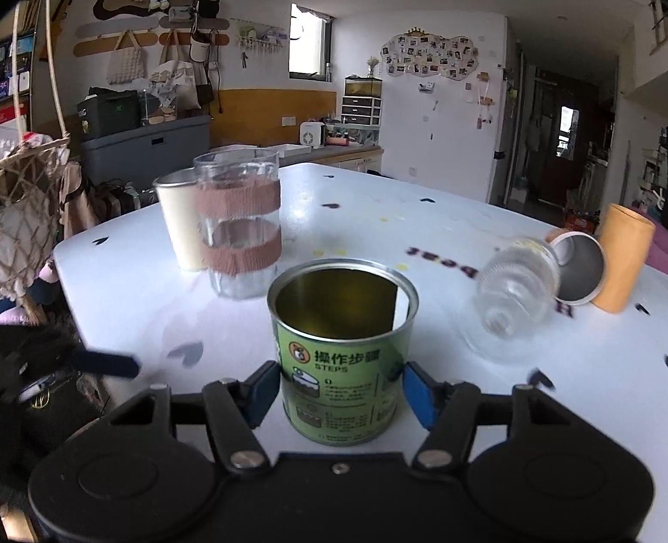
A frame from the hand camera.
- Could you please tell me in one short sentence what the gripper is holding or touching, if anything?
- The gripper's fingers are on either side of a green tin can with printed Chinese text.
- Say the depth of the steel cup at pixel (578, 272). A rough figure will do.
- ~1 foot
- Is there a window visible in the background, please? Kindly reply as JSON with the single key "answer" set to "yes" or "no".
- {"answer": "yes"}
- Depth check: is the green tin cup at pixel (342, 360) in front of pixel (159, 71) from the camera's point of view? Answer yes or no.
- yes
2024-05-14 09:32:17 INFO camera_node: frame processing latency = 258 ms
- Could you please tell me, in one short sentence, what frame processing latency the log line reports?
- The log line reports a frame processing latency of 258 ms.
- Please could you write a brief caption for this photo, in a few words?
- Robot gripper at a cluttered white tabletop
